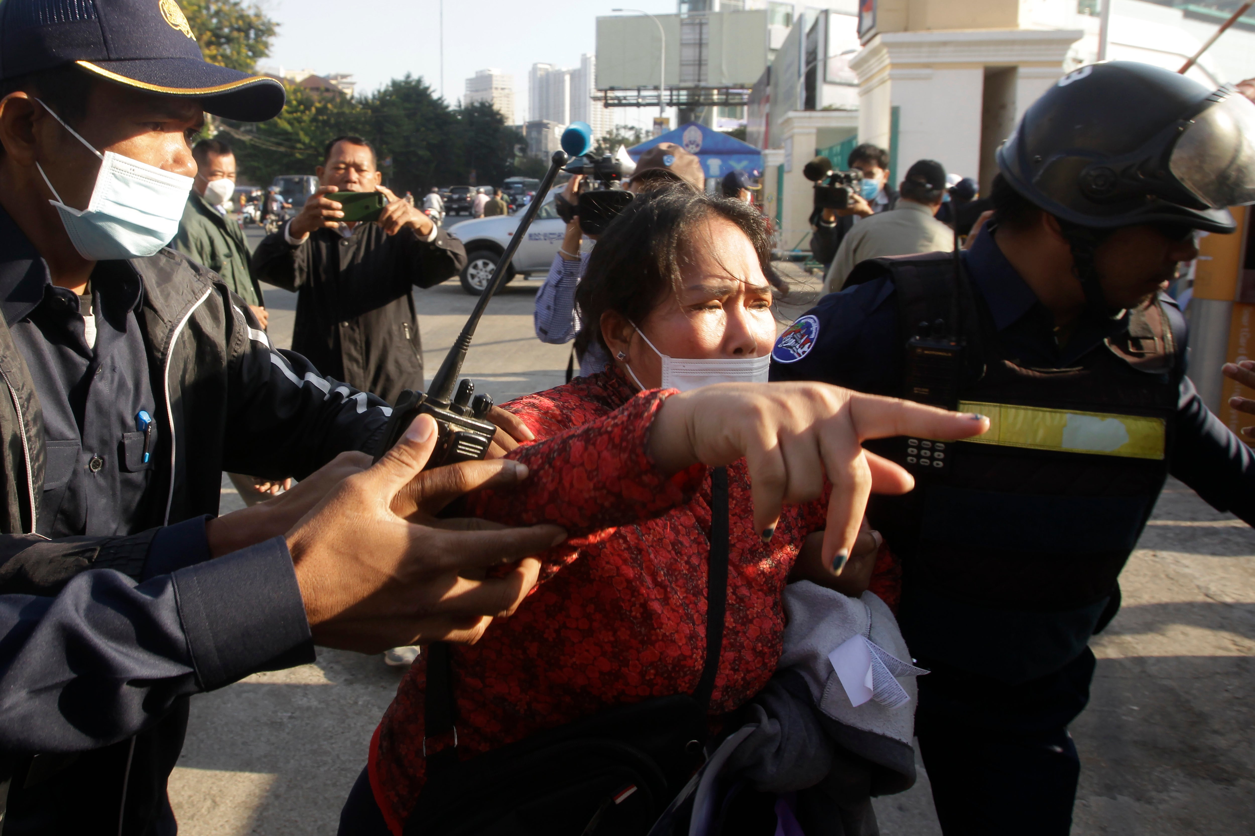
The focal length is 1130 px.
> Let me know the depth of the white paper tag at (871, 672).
The depth is 105.8 centimetres.
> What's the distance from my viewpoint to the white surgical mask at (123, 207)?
About 117.1 centimetres.
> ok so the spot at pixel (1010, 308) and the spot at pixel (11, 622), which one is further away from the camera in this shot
the spot at pixel (1010, 308)
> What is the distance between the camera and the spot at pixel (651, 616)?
The camera is 99.9 centimetres from the spot at pixel (651, 616).
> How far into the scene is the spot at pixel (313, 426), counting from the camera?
It's roughly 132.1 centimetres from the lens.
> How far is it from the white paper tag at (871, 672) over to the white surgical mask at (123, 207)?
88.2 centimetres
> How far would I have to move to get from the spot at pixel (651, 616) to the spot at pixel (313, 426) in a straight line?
I'd say 52.9 centimetres.
